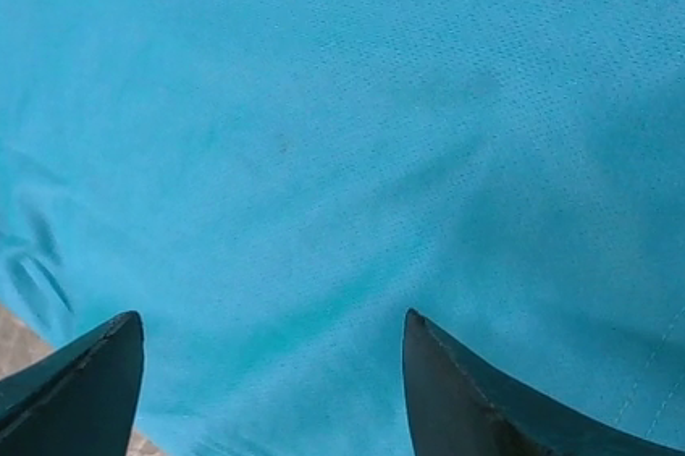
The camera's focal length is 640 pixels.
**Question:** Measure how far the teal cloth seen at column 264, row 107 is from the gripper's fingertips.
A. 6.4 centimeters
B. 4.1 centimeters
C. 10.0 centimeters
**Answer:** C.

